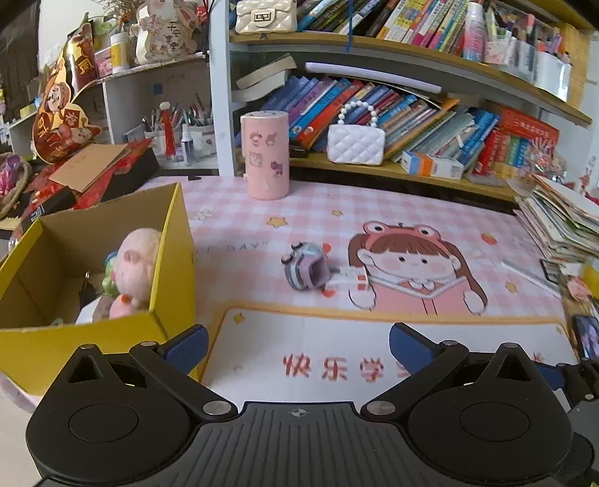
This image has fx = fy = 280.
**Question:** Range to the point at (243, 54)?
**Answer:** 525 millimeters.

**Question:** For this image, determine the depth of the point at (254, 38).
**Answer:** 435 millimeters.

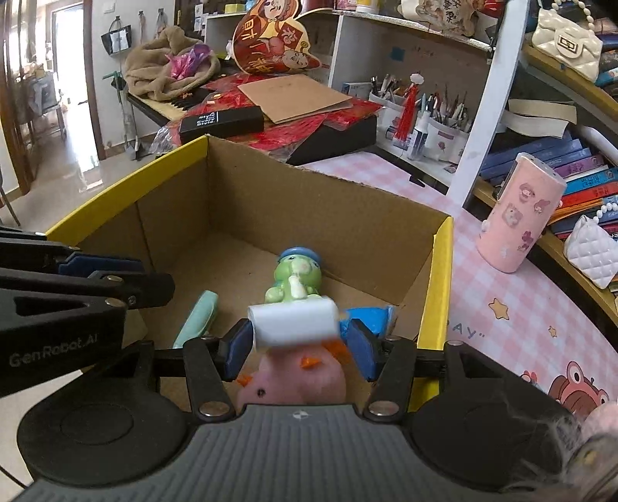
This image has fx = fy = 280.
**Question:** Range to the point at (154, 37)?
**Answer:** 1564 millimeters.

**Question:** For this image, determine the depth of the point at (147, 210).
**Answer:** 223 millimeters.

